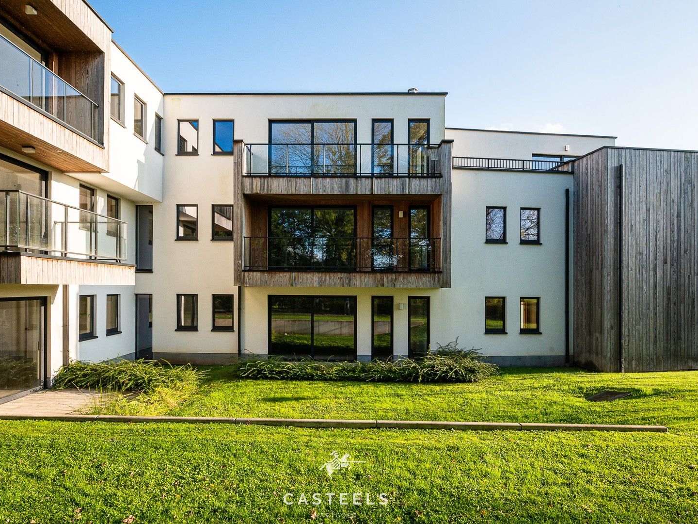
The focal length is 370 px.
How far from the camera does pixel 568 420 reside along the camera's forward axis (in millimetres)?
7019

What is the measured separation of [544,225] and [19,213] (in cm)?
1393

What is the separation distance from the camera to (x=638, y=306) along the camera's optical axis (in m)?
11.3

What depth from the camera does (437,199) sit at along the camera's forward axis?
38.4 feet

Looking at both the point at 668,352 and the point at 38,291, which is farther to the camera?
the point at 668,352

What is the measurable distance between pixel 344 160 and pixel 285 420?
774 centimetres

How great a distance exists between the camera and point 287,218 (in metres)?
12.4

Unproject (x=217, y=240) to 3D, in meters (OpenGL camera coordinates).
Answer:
(-4.47, 0.72, -12.34)

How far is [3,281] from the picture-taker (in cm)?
624

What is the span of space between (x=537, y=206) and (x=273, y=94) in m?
9.62

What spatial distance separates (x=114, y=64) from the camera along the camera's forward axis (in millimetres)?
9901

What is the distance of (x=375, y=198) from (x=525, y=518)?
9143mm

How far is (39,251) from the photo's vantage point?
725 cm

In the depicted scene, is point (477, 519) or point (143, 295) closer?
point (477, 519)

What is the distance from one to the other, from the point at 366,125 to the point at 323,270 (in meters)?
5.21

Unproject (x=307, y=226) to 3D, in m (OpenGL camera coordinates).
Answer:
(-1.43, 1.19, -12.39)

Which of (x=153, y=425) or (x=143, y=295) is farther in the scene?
(x=143, y=295)

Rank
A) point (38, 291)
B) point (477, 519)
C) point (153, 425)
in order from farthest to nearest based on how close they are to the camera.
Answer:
1. point (38, 291)
2. point (153, 425)
3. point (477, 519)

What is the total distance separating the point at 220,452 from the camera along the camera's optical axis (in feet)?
16.8

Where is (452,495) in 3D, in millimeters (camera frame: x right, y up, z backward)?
(1210, -2724, -4370)

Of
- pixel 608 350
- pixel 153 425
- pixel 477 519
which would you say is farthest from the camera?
pixel 608 350

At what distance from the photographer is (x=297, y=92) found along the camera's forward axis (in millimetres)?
12347

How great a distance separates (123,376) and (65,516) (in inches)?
208
